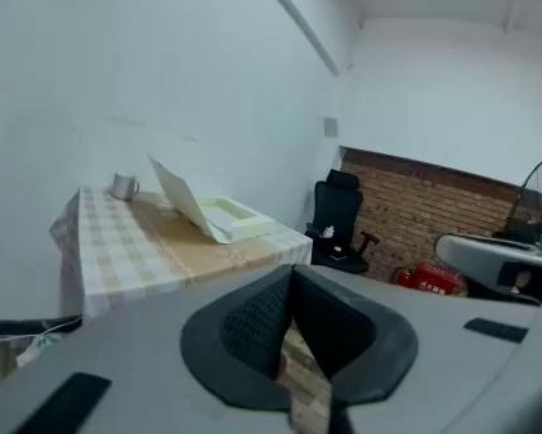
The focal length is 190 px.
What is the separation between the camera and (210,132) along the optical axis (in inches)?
36.32

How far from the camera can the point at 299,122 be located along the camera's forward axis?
4.704 feet

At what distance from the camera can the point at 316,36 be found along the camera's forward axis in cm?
107.2

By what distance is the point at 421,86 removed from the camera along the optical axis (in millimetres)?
1222

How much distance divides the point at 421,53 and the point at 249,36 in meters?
1.765

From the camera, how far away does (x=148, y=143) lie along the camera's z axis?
2.398 feet

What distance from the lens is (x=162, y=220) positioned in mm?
617

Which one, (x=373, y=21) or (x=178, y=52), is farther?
(x=373, y=21)

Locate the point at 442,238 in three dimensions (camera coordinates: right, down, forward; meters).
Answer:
(0.150, 0.027, 0.139)

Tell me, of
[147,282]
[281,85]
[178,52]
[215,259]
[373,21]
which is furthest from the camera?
[373,21]

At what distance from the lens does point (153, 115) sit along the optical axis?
0.690 meters

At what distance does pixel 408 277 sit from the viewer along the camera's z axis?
4.973ft

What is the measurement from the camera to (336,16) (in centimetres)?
111.5

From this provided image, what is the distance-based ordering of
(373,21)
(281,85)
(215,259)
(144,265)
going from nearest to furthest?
(144,265)
(215,259)
(281,85)
(373,21)

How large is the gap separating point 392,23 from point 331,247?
8.385 feet

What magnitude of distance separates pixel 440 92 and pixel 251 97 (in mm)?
1710

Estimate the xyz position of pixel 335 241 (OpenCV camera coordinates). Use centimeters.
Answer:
(60.8, 24.7, 181.9)

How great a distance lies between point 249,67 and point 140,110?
0.646 metres

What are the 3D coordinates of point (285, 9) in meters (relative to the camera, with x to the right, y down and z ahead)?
(0.070, -1.364, 0.830)

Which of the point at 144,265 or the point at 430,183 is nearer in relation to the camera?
the point at 144,265

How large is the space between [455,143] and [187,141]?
6.620 ft

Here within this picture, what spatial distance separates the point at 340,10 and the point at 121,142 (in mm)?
2137

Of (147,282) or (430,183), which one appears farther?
(430,183)
